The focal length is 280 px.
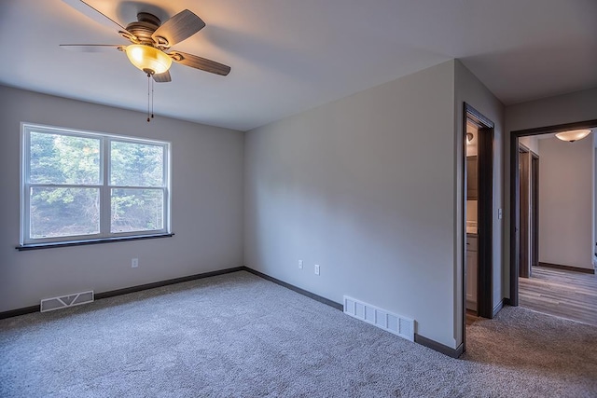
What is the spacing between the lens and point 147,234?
4.05 m

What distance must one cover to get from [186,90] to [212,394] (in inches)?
112

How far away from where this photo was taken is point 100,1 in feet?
5.45

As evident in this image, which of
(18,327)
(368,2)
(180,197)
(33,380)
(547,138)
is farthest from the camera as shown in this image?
(547,138)

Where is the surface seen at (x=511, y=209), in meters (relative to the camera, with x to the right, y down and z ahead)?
(2.57, 0.12, 3.41)

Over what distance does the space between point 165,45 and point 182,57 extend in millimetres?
128

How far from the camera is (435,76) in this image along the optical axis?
96.3 inches

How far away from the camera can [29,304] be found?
3.14 meters

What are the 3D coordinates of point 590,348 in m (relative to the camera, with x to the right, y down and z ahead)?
(2.52, 1.29, 2.45)

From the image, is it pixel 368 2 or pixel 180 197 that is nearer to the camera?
pixel 368 2

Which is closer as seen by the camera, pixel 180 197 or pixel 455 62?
pixel 455 62

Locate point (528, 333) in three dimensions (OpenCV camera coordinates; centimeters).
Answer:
(222, 129, 273)

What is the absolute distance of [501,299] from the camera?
11.1 feet

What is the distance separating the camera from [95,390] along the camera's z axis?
6.24 ft

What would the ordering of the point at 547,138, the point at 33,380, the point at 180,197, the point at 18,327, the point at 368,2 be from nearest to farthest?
the point at 368,2
the point at 33,380
the point at 18,327
the point at 180,197
the point at 547,138

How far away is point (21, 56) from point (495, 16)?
3.57 metres

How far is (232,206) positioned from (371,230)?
8.95ft

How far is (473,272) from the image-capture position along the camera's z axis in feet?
10.6

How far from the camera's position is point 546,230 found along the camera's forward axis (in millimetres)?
5312

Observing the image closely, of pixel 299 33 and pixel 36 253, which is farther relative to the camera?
pixel 36 253

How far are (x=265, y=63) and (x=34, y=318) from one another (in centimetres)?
354

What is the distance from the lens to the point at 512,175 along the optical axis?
3.40 metres

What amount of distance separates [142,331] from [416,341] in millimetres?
2575
